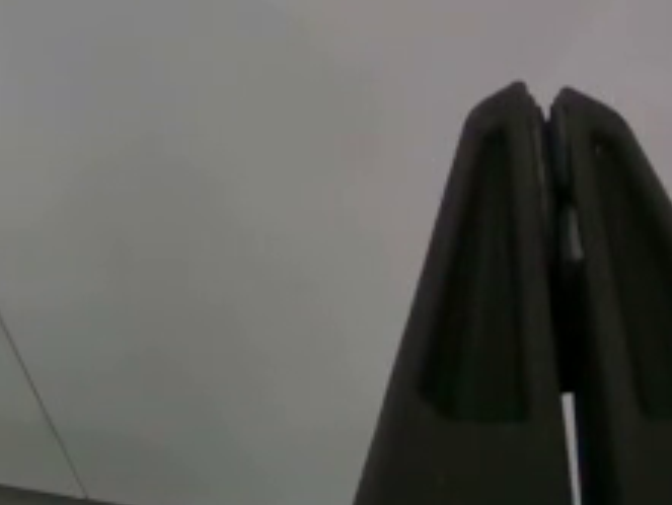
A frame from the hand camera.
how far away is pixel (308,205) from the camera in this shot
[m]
0.439
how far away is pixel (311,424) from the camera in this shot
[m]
0.565
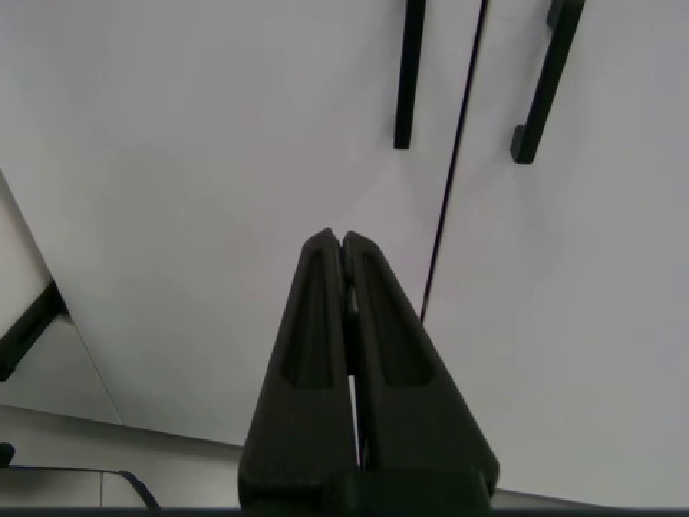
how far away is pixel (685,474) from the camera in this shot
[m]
0.500
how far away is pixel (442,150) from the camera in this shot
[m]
0.310
